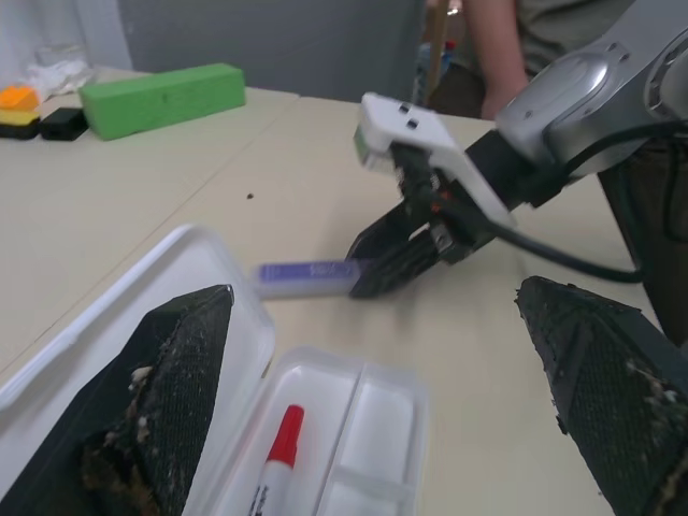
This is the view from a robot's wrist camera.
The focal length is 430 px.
Has the surface at (485, 153) got more than 60 centimetres of space between it and the camera?
Answer:
no
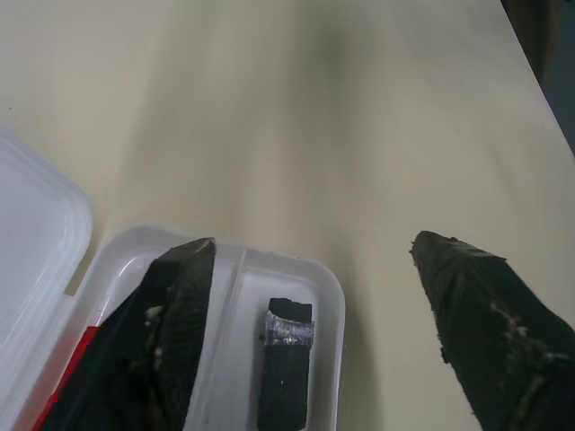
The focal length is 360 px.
Has the surface at (384, 144) got more than 8.1 centimetres of space between it and the camera?
Answer:
yes
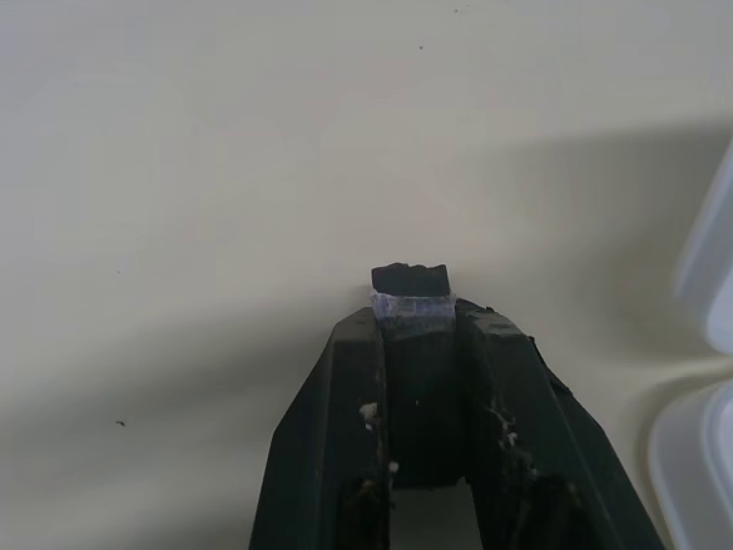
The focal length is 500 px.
Has the surface at (35, 421) got more than 7 centimetres of space between it and the camera?
Answer:
yes
